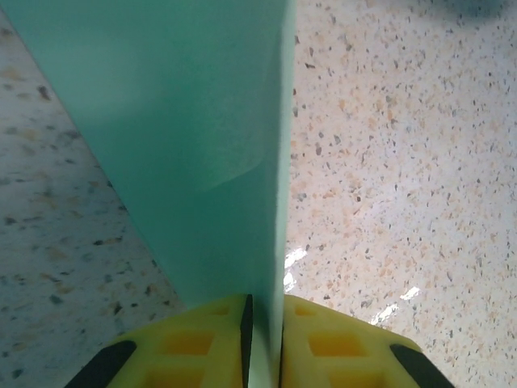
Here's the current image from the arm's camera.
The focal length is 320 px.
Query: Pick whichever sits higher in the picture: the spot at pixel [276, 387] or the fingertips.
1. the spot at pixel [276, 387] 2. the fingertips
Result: 2.
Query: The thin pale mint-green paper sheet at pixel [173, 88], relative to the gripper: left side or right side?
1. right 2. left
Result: 2.
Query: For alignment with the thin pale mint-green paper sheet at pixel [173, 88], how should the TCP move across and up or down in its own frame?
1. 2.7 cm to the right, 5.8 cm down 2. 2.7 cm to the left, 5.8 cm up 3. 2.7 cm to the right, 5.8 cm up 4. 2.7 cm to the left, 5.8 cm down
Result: 2.
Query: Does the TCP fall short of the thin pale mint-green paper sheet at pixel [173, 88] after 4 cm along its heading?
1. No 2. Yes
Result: 1.
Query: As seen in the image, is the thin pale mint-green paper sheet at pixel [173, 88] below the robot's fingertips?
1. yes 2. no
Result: 2.
